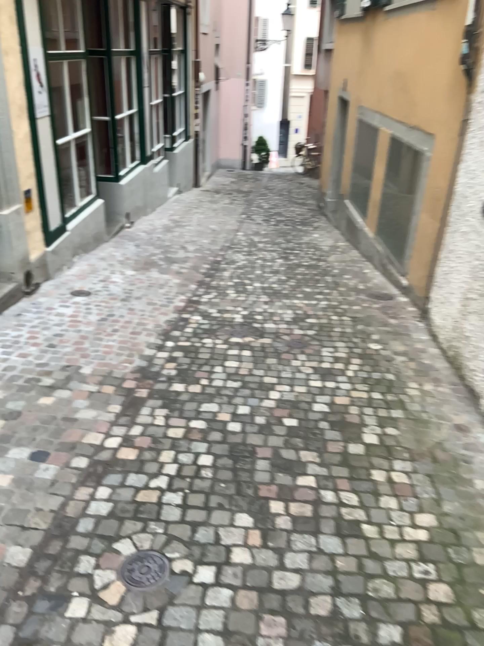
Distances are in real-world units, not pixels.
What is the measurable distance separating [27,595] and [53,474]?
66 centimetres

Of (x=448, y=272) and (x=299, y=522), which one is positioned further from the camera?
(x=448, y=272)

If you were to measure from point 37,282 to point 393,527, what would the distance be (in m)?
3.57

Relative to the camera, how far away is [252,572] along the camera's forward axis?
6.52 feet

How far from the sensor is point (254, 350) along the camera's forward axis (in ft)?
12.7

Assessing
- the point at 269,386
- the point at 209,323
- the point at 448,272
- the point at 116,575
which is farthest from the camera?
the point at 209,323

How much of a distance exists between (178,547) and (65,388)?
1.43m

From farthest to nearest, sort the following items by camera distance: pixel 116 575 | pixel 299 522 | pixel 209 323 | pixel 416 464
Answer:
pixel 209 323
pixel 416 464
pixel 299 522
pixel 116 575

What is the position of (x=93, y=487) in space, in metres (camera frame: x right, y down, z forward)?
(-0.65, 0.76, 2.39)

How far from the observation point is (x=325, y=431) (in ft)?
9.57

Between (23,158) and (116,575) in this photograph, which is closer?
(116,575)

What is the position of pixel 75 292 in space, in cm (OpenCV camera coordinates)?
(-143, -20, 466)

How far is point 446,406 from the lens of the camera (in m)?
3.24

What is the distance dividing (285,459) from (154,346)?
1.52 metres

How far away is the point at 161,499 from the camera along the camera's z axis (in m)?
2.34

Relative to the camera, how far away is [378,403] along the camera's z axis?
127 inches

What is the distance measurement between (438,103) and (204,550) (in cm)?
371

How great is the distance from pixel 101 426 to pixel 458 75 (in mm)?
3465

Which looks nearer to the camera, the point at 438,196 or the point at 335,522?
the point at 335,522

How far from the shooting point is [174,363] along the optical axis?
11.8 ft

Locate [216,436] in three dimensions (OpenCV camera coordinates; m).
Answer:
(-0.13, 0.63, 2.84)

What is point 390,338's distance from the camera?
13.7ft

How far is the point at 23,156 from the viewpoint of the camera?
4.33 m
